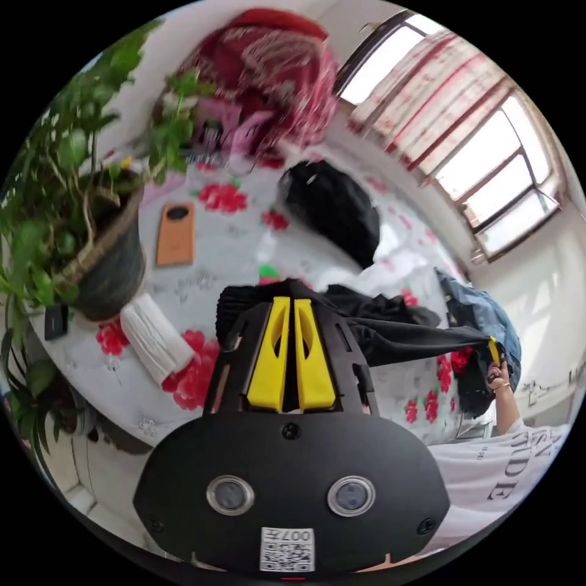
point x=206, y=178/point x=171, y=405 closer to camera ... point x=171, y=405
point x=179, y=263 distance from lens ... 28.7 cm
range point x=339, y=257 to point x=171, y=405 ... 52.7 cm
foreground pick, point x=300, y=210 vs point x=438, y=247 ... point x=300, y=210
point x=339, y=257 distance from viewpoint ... 49.5 cm
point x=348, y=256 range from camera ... 52.1 cm
